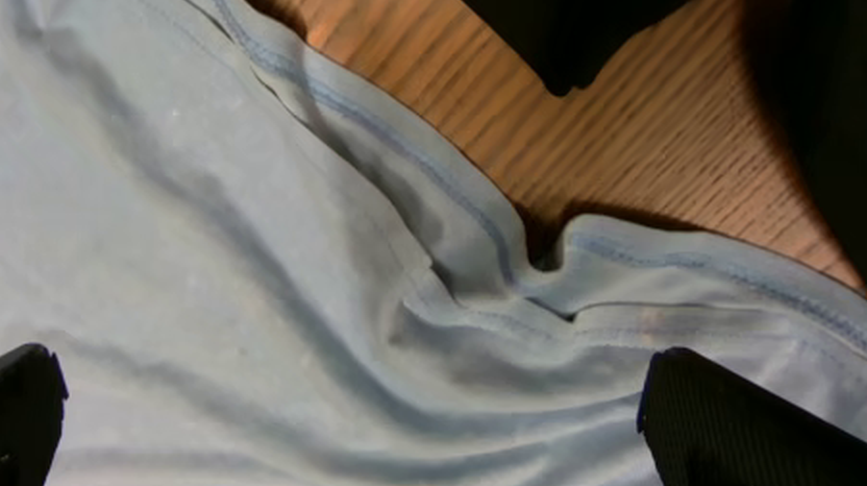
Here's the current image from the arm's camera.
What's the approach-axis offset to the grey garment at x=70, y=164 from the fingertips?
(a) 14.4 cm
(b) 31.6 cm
(a)
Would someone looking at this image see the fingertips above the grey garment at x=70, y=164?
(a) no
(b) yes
(a)
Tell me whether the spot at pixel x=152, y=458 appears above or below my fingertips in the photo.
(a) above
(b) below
(b)
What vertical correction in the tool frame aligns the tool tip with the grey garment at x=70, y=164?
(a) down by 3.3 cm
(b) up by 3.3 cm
(a)
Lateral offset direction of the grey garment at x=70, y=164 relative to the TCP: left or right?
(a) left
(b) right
(a)
